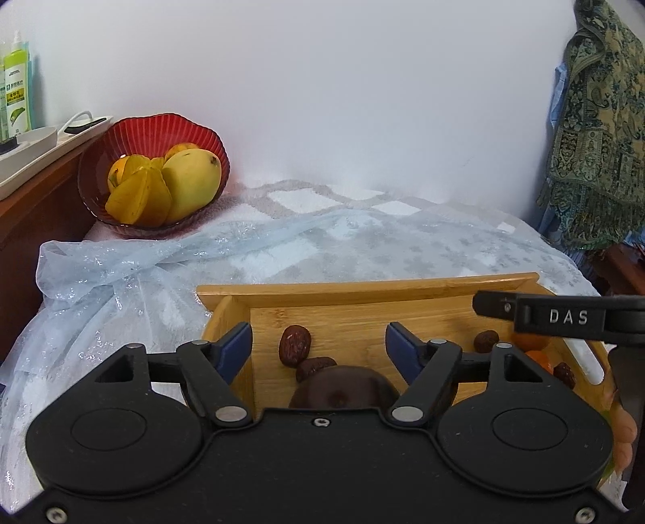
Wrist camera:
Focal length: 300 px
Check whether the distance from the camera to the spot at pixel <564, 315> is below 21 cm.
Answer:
Yep.
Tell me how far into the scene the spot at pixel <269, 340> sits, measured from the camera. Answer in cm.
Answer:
Roughly 22.0 cm.
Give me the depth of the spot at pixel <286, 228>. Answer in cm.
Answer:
Close to 35.5 cm.
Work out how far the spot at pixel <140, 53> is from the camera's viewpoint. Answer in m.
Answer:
About 0.360 m.
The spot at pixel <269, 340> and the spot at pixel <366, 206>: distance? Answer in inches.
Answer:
12.8 in or so.
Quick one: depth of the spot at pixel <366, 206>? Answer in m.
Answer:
0.489 m.
